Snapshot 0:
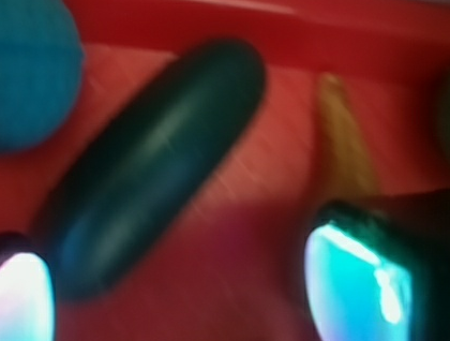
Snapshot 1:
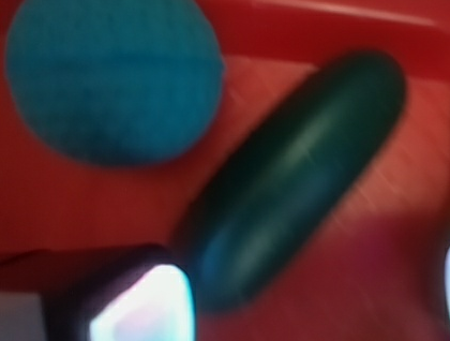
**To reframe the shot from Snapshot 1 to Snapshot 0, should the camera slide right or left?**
right

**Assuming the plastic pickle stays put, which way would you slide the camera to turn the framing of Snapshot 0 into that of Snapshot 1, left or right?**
left

